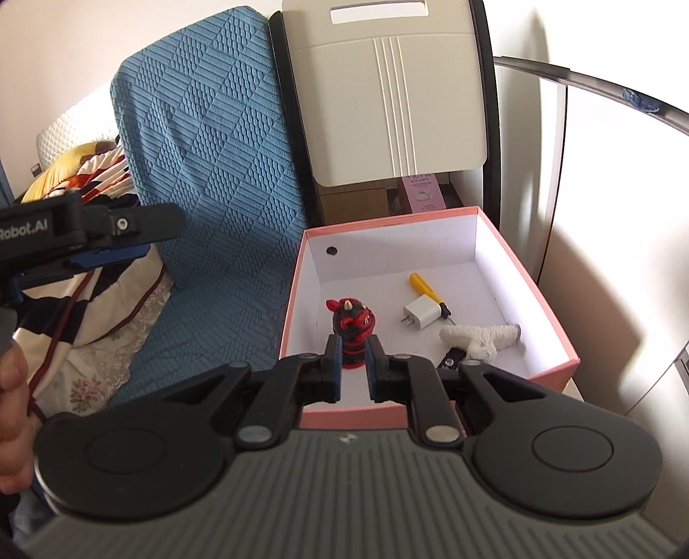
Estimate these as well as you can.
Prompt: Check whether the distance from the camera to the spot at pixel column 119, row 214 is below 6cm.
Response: no

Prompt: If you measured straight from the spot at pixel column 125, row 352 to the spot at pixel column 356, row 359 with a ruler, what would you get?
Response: 451mm

